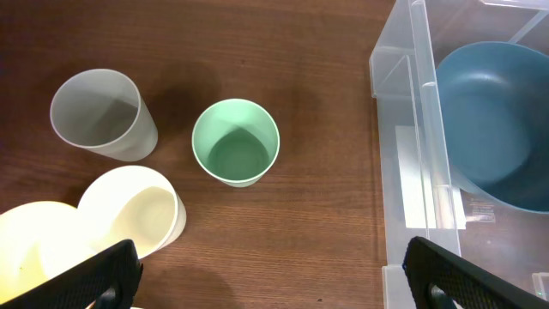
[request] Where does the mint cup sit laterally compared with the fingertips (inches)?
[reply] left 1.8
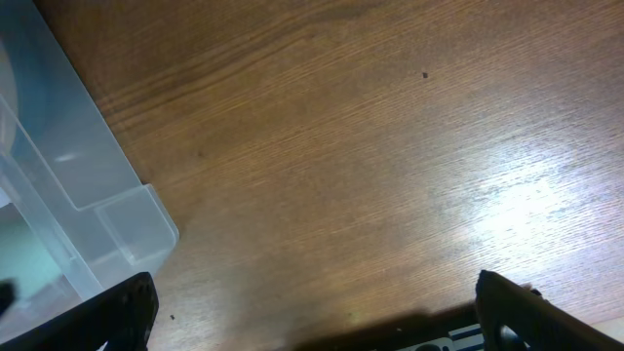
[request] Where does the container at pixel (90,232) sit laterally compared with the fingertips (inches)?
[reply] left 8.1
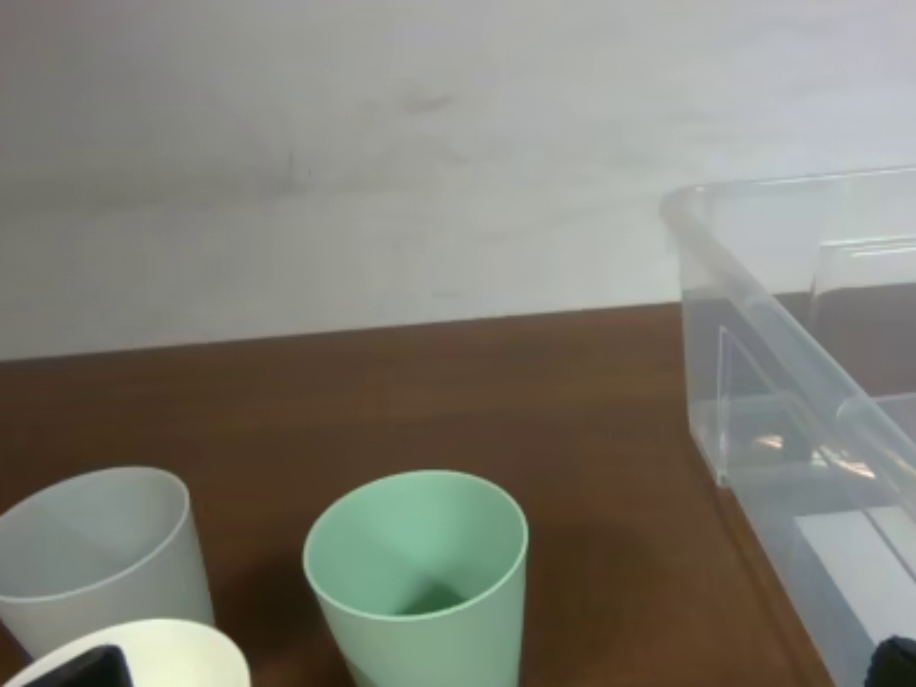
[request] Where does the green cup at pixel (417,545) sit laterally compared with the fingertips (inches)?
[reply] left 1.4
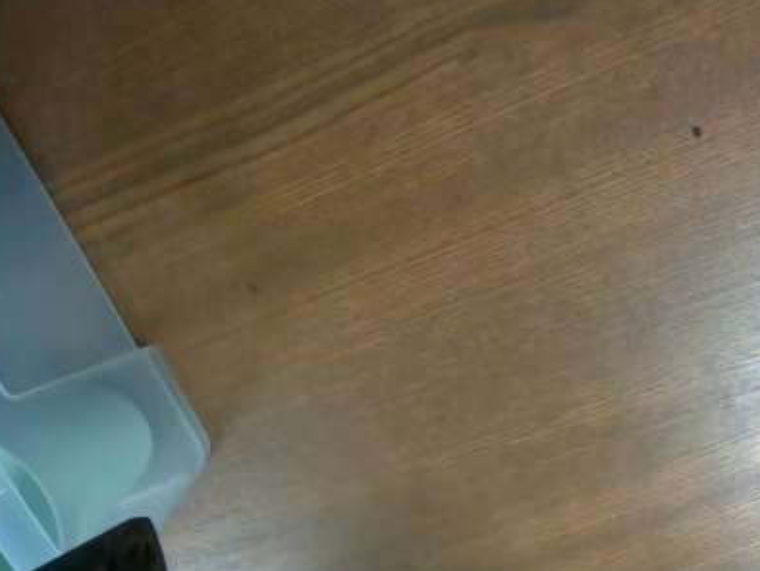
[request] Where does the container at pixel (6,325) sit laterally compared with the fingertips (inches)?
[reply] left 9.7
